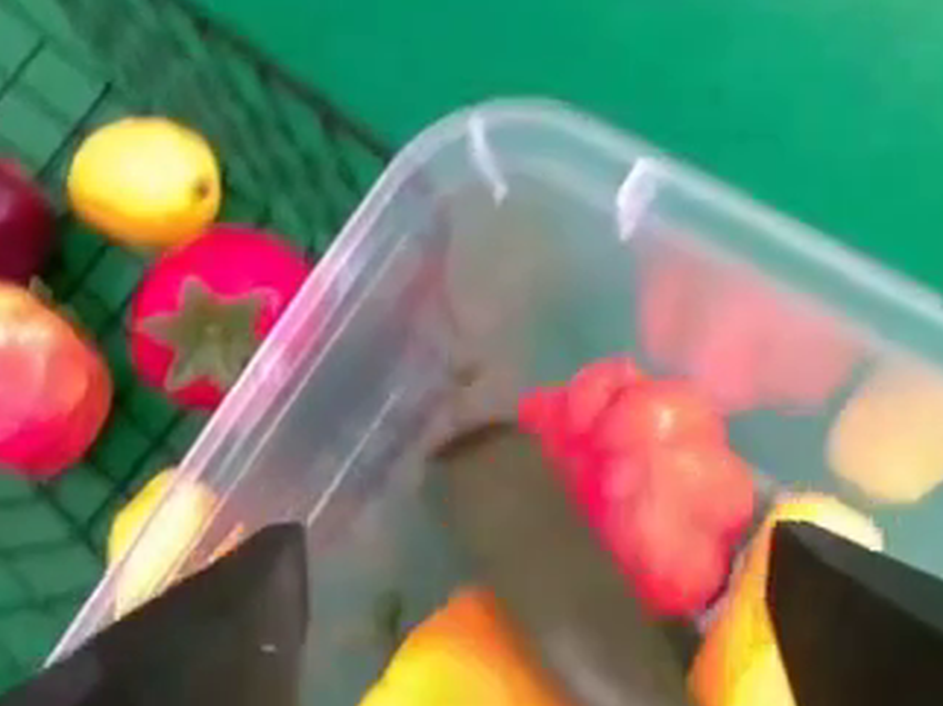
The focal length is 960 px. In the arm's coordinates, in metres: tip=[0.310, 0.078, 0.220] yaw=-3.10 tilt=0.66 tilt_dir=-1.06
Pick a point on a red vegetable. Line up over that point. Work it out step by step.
Red vegetable: pixel (651, 470)
Where the gripper would land: (683, 587)
Gap right in the image ≈ -0.006 m
Gap up in the image ≈ 0.027 m
Image right, in the arm's axes = (cos(yaw), sin(yaw)) = (cos(-3.10), sin(-3.10)) = (-0.999, -0.042)
Image up, in the arm's axes = (-sin(yaw), cos(yaw)) = (0.042, -0.999)
Move = gap right × image right + gap up × image up = -0.006 × (-0.999, -0.042) + 0.027 × (0.042, -0.999) = (0.007, -0.027) m
Goal = tip + move = (0.310, 0.078) + (0.007, -0.027) = (0.317, 0.051) m
Length of the move = √(0.007² + (-0.027)²) = 0.028 m
Lined up to begin with (within 0.02 m)? 0.028 ≥ 0.02, so no
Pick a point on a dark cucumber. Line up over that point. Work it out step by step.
Dark cucumber: pixel (569, 616)
Where the gripper would land: (683, 587)
Gap right in the image ≈ -0.022 m
Gap up in the image ≈ -0.006 m
Image right, in the arm's axes = (cos(yaw), sin(yaw)) = (cos(-3.10), sin(-3.10)) = (-0.999, -0.042)
Image up, in the arm's axes = (-sin(yaw), cos(yaw)) = (0.042, -0.999)
Move = gap right × image right + gap up × image up = -0.022 × (-0.999, -0.042) + (-0.006) × (0.042, -0.999) = (0.022, 0.007) m
Goal = tip + move = (0.310, 0.078) + (0.022, 0.007) = (0.332, 0.085) m
Length of the move = √(0.022² + 0.007²) = 0.023 m
Lined up to begin with (within 0.02 m)? 0.023 ≥ 0.02, so no
